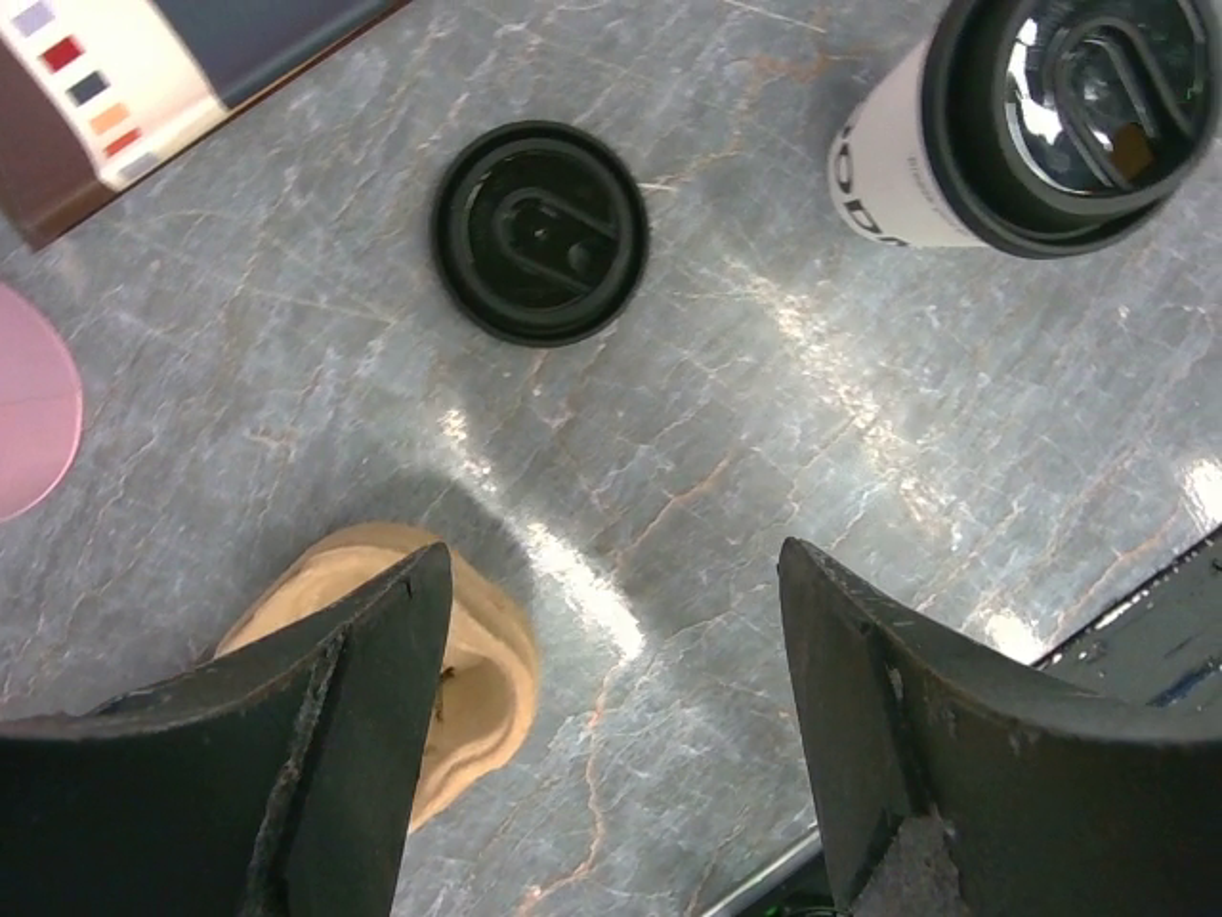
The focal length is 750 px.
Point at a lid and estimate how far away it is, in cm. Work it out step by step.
Location: (541, 220)
Edge pixels: (541, 123), (541, 346)
Span in pixels = 346 − 123 = 223 px
True span ≈ 8.8 cm
Depth = focal length × true span / span in pixels = 750 × 8.8 / 223 = 29.6 cm
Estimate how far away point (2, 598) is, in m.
0.311
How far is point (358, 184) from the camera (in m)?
0.298
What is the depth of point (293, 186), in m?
0.295
